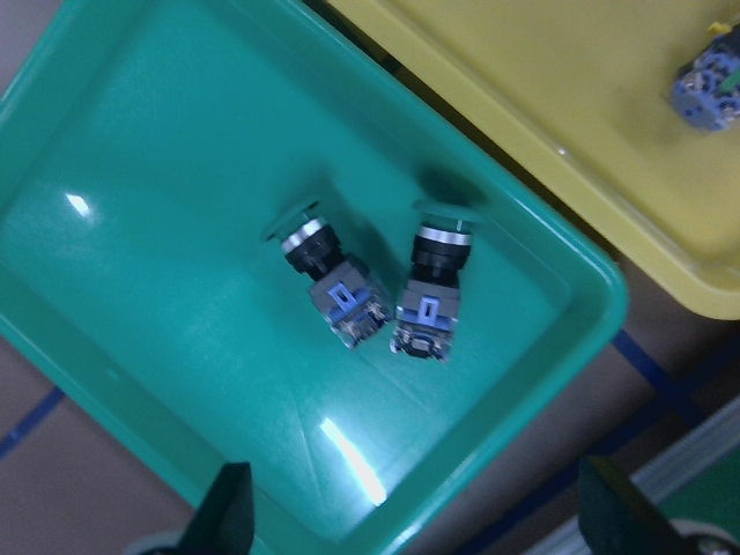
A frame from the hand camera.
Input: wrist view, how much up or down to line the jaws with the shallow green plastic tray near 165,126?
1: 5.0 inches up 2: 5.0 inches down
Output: 1
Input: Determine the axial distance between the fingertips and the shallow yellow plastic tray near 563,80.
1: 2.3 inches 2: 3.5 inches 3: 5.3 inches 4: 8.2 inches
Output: 3
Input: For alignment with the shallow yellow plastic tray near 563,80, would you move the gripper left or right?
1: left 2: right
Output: 2
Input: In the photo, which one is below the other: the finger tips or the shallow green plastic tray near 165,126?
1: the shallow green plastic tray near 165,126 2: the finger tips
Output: 2
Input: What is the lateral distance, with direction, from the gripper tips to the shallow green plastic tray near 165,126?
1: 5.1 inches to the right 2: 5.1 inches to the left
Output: 2
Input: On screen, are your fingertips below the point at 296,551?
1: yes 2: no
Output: 2
